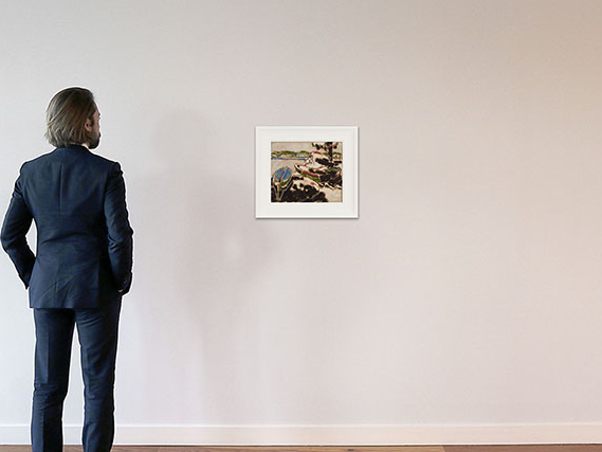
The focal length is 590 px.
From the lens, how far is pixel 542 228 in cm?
301

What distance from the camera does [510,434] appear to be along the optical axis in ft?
9.81

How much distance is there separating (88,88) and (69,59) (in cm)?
17

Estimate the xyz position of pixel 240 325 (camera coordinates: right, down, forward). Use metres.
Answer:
(-0.30, 0.50, 2.95)

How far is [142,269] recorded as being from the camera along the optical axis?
115 inches

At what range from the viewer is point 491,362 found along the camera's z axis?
118 inches

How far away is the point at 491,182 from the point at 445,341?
83 centimetres

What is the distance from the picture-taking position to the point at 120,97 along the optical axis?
2.88 meters

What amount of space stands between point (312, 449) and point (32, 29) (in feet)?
8.21

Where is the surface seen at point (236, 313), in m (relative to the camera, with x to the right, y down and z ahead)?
(-0.33, 0.44, 2.94)

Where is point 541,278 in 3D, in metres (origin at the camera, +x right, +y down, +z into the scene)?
(1.21, 0.27, 3.02)

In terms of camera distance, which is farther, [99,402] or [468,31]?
[468,31]

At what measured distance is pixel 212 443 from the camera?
9.60ft

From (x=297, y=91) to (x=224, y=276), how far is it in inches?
39.2

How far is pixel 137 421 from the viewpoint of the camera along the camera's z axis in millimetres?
2924

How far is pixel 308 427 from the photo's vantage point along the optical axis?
9.69 feet

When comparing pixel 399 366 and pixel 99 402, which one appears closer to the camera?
pixel 99 402

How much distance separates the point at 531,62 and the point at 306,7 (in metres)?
1.16

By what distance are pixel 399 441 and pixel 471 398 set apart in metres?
0.43

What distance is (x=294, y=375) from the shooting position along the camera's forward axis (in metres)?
2.96

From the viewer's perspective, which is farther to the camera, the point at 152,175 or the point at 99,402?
the point at 152,175
